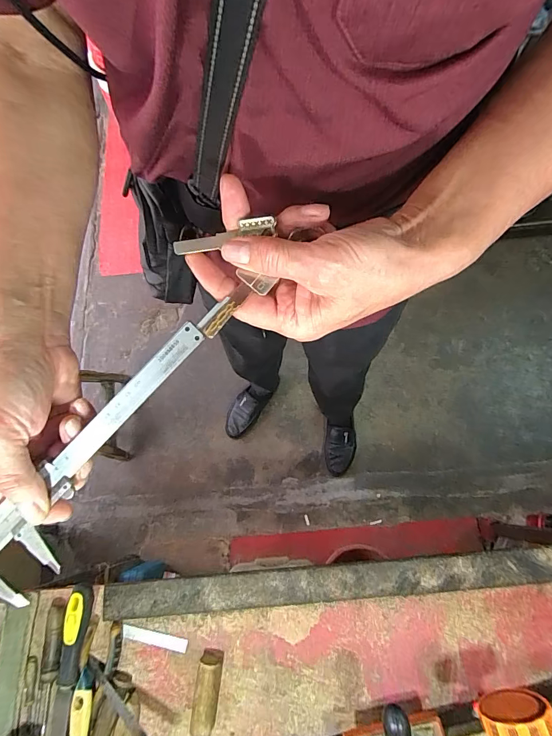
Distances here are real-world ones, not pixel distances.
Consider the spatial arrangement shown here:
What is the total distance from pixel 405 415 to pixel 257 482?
0.55 meters

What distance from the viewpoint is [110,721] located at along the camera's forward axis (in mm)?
452

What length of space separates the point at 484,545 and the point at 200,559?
86.2 centimetres

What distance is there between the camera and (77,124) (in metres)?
0.28

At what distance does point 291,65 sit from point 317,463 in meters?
1.12

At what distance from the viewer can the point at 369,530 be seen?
1.14 metres

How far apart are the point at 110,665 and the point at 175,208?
0.56 m

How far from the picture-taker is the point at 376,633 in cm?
48.8

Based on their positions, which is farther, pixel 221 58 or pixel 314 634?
pixel 314 634

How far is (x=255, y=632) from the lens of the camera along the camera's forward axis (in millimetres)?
492

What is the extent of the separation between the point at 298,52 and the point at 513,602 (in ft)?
2.14

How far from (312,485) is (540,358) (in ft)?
3.22

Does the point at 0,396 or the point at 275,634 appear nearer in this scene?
the point at 0,396

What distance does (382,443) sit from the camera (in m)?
1.24

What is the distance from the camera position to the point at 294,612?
1.633 feet

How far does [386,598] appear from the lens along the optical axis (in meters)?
0.50

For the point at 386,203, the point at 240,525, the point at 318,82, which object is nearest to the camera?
the point at 318,82

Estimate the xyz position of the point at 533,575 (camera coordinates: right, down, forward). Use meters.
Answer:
(0.350, 0.282, 0.499)

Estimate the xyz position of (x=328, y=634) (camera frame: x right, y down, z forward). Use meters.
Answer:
(0.070, 0.355, 0.488)

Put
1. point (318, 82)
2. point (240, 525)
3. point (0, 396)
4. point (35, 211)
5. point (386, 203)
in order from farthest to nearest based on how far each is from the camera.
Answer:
1. point (240, 525)
2. point (386, 203)
3. point (35, 211)
4. point (0, 396)
5. point (318, 82)

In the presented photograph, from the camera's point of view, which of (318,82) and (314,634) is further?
(314,634)

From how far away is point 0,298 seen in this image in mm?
239

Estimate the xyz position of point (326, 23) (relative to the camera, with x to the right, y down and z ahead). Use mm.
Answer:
(23, -160, 170)
